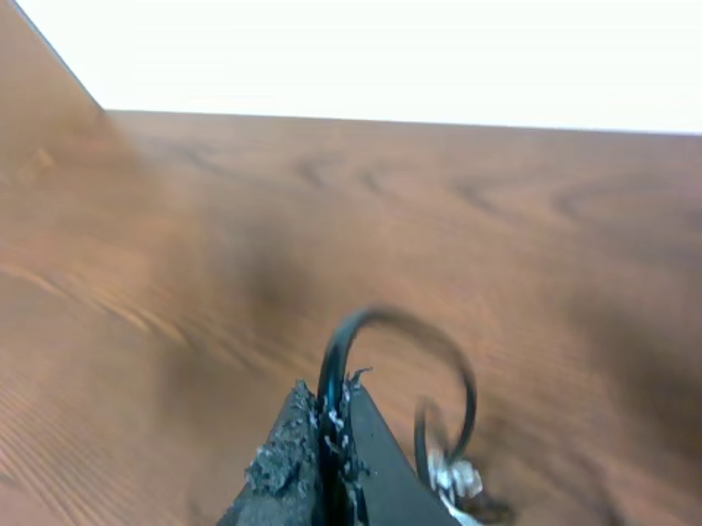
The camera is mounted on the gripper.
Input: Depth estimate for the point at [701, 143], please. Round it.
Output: Around 45 centimetres
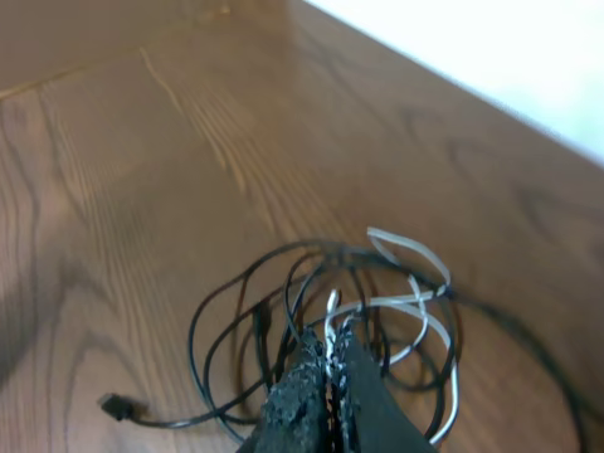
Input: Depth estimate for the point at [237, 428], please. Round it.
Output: Around 33 centimetres
